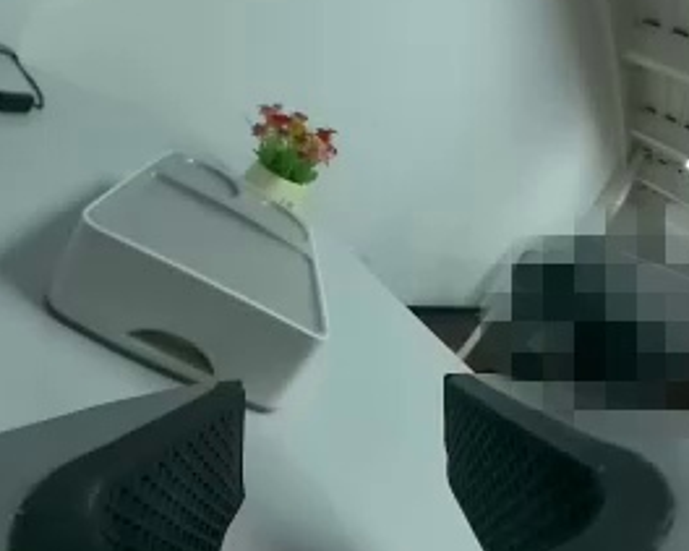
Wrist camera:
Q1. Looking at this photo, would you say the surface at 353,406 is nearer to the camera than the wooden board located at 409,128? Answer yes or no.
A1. not in this picture

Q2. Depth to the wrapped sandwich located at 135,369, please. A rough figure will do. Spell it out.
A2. no wrapped sandwich in view

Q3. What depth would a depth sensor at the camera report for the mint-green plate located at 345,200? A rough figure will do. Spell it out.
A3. no mint-green plate visible

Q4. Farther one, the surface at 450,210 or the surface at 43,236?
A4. the surface at 450,210

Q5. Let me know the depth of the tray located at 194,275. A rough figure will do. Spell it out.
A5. twenty-four centimetres

